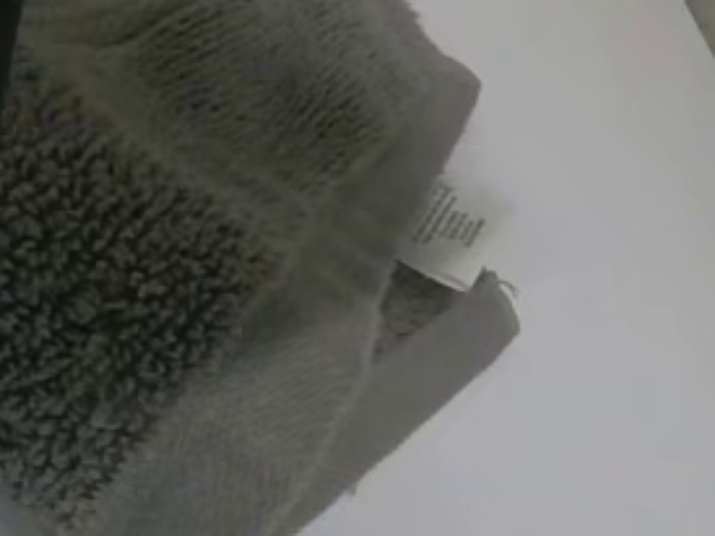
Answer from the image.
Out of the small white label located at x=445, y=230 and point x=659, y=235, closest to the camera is the small white label located at x=445, y=230.
